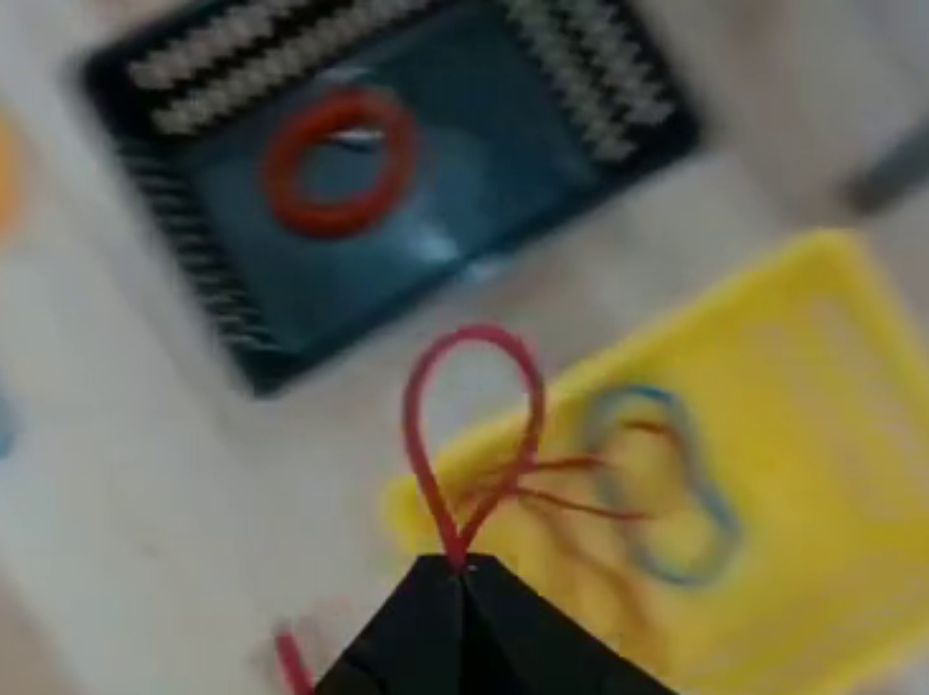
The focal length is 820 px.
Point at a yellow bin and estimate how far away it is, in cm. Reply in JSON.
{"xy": [892, 541], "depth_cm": 26.5}
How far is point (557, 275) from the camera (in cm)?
28.9
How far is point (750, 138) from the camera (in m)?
0.294
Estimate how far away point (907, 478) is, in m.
0.251
